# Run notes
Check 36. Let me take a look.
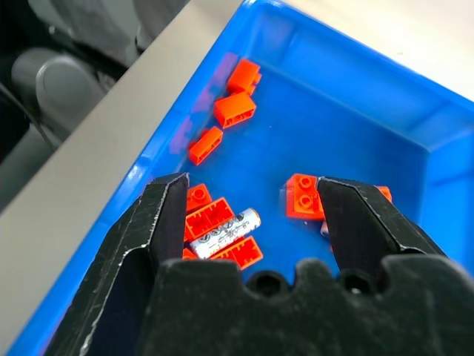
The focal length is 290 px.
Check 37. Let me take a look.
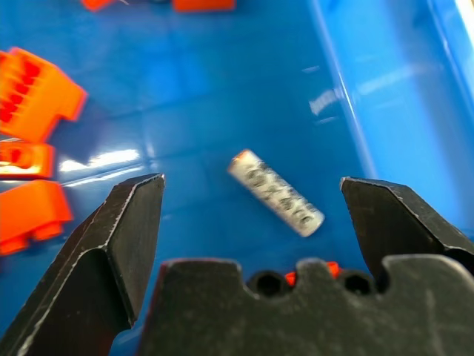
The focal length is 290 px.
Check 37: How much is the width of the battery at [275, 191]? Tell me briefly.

To fit around the battery at [275, 191], the fingers should spread 15 millimeters.

